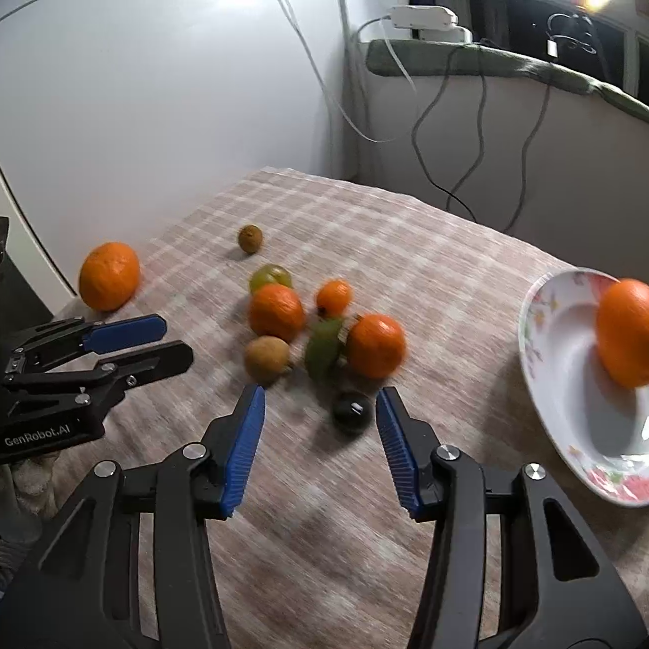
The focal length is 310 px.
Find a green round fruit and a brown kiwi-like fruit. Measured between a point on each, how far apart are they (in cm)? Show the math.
Green round fruit: at (269, 276), depth ≈ 22.7 cm
Brown kiwi-like fruit: at (266, 357), depth ≈ 18.0 cm
Offset across the image ≈ 5.4 cm
Depth offset = 22.7 − 18.0 = 4.7 cm
Total distance = √(offset across the image² + depth offset²) = √(5.4² + 4.7²) = 7.2 cm
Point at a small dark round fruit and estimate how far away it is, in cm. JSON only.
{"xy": [351, 410], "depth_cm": 15.3}
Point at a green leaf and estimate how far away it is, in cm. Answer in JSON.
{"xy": [324, 348], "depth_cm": 17.0}
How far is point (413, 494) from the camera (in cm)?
6.3
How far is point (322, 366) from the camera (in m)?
0.169
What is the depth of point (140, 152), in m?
0.304
